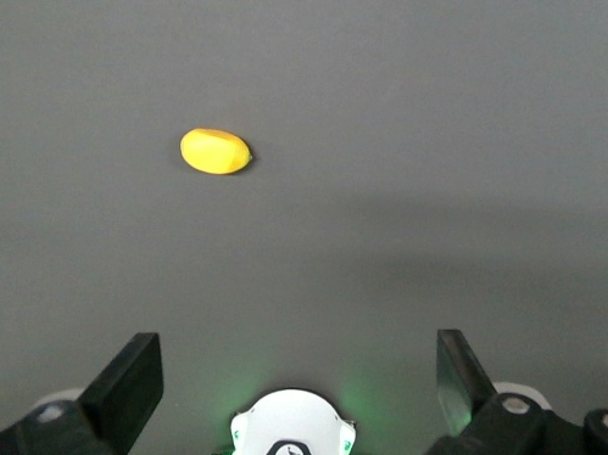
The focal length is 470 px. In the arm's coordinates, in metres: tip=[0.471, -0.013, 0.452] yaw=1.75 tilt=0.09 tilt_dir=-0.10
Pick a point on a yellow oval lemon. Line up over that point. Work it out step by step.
Yellow oval lemon: pixel (215, 152)
Going straight down, the gripper lands at: (326, 135)
Offset right in the image ≈ -0.134 m
Offset up in the image ≈ -0.016 m
Image right, in the arm's axes = (cos(yaw), sin(yaw)) = (cos(1.75), sin(1.75)) = (-0.178, 0.984)
Image up, in the arm's axes = (-sin(yaw), cos(yaw)) = (-0.984, -0.178)
Move = offset right × image right + offset up × image up = -0.134 × (-0.178, 0.984) + (-0.016) × (-0.984, -0.178) = (0.040, -0.129) m
New position = tip + move = (0.471, -0.013) + (0.040, -0.129) = (0.511, -0.142) m
Length of the move = √(0.040² + (-0.129)²) = 0.135 m
Already lined up (within 0.02 m)? 0.135 ≥ 0.02, so no
